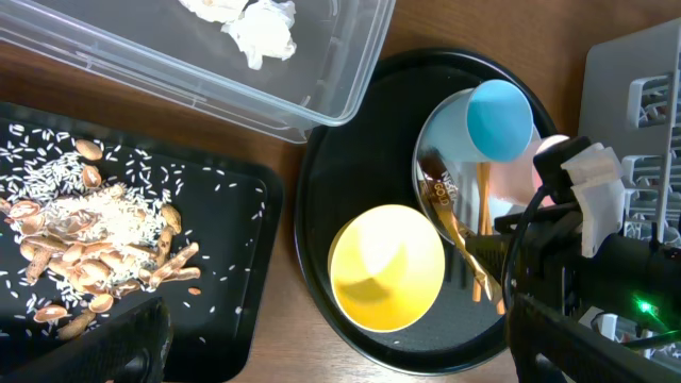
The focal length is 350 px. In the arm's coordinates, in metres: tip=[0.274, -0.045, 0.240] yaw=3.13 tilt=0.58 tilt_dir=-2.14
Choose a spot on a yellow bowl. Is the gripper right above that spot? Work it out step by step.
Yellow bowl: at (386, 253)
Spot straight below the gripper: (255, 232)
Error right in the image: about 0.137 m
Error up in the image: about -0.024 m
Image right, in the arm's axes = (cos(yaw), sin(yaw)) = (cos(3.13), sin(3.13)) = (-1.000, 0.012)
Image up, in the arm's axes = (-sin(yaw), cos(yaw)) = (-0.012, -1.000)
Move = error right * image right + error up * image up = 0.137 * (-1.000, 0.012) + (-0.024) * (-0.012, -1.000) = (-0.137, 0.026) m
Target = tip + move = (0.274, -0.045) + (-0.137, 0.026) = (0.137, -0.019) m
Distance to move = sqrt((-0.137)^2 + 0.026^2) = 0.139 m
Lined up (within 0.02 m)? 0.139 >= 0.02, so no
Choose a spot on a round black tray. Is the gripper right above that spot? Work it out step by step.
Round black tray: at (355, 175)
Spot straight below the gripper: (255, 232)
Error right in the image: about 0.102 m
Error up in the image: about 0.059 m
Image right, in the arm's axes = (cos(yaw), sin(yaw)) = (cos(3.13), sin(3.13)) = (-1.000, 0.012)
Image up, in the arm's axes = (-sin(yaw), cos(yaw)) = (-0.012, -1.000)
Move = error right * image right + error up * image up = 0.102 * (-1.000, 0.012) + 0.059 * (-0.012, -1.000) = (-0.103, -0.058) m
Target = tip + move = (0.274, -0.045) + (-0.103, -0.058) = (0.171, -0.103) m
Distance to move = sqrt((-0.103)^2 + (-0.058)^2) = 0.118 m
Lined up (within 0.02 m)? 0.118 >= 0.02, so no
